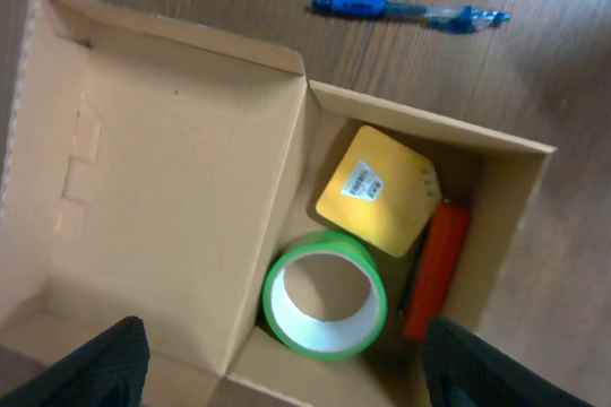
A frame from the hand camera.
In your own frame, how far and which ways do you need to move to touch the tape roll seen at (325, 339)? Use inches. 1.1 inches to the right; 5.9 inches down; 5.6 inches forward
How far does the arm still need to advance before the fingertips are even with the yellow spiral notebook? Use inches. ~7.3 inches
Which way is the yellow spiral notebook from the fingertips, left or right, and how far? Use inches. 2.8 inches to the right
